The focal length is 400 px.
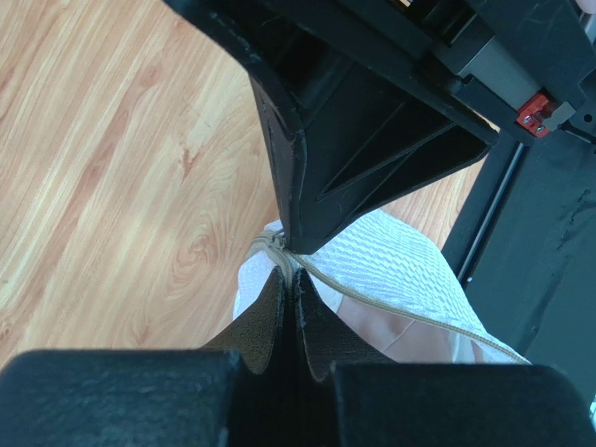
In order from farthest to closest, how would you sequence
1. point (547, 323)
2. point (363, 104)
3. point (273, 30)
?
point (547, 323) > point (363, 104) > point (273, 30)

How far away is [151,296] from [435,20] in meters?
0.28

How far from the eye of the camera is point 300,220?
0.438ft

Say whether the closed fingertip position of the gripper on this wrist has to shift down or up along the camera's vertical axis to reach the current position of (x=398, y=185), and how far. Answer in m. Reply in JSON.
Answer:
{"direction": "up", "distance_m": 0.033}

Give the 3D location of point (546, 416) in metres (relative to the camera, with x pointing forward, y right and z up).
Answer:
(0.031, 0.019, -0.015)

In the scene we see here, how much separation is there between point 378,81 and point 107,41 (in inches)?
11.83

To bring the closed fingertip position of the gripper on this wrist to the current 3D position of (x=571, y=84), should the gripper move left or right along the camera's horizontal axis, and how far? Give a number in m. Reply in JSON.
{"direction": "right", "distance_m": 0.061}

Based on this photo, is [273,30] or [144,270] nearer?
[273,30]

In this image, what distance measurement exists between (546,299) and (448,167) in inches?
9.14

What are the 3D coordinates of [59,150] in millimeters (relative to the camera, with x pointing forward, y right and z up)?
(312, -187, 57)

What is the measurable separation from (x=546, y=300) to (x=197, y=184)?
0.28m

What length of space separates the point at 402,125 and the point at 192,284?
0.23 m

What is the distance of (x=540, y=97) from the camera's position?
0.09m

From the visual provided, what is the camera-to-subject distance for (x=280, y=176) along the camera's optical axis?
0.406ft

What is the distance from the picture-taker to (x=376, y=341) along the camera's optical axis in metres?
0.30

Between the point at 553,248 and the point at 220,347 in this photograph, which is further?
the point at 553,248

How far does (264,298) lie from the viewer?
11.1cm

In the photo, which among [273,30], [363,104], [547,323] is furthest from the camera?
[547,323]

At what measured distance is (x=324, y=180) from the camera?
12.2cm

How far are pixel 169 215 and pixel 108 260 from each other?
5.8cm

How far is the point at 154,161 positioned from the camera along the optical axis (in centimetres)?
31.0

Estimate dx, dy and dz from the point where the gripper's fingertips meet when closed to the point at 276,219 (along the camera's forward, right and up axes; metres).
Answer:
(0.157, -0.014, 0.023)

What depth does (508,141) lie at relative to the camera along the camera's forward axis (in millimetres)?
309

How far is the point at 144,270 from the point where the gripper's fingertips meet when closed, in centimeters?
19.4

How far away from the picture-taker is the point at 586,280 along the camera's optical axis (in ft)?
0.97

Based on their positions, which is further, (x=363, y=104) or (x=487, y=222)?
(x=487, y=222)

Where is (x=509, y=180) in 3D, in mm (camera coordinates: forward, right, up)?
(307, 161, 33)
